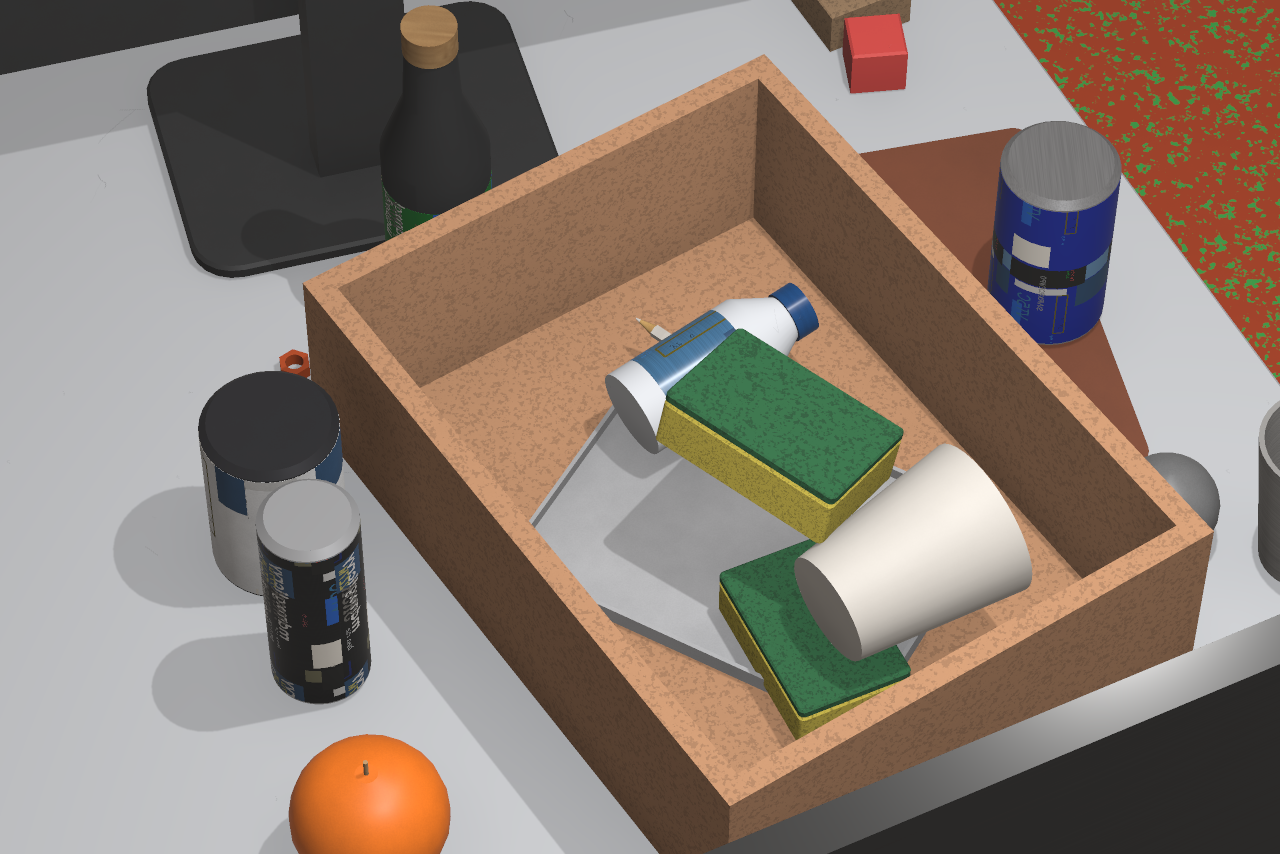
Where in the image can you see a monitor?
(284, 112)

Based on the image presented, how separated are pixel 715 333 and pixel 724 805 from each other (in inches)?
13.29

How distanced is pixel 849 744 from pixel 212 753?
0.353 metres

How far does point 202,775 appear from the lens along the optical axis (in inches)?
89.52

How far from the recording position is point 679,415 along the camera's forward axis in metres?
2.261

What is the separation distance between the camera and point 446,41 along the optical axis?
2283 mm

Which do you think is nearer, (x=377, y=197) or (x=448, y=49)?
(x=448, y=49)

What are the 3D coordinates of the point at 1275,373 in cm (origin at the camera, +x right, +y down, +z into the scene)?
(47.3, -4.0, 324.7)

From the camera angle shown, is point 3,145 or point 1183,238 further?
point 1183,238

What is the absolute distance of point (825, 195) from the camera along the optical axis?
241.1 cm

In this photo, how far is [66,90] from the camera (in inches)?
101.32

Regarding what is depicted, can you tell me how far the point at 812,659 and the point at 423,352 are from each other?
29.7 centimetres

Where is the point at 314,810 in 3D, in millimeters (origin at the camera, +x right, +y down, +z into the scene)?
(-163, 192, 2183)

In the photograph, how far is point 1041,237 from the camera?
238.0 cm

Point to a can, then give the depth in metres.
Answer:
(1054, 229), 2.372 metres

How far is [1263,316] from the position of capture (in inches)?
129.17

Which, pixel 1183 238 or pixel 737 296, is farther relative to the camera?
pixel 1183 238

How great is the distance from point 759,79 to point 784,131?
1.26 inches

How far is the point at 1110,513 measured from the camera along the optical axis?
7.496 ft
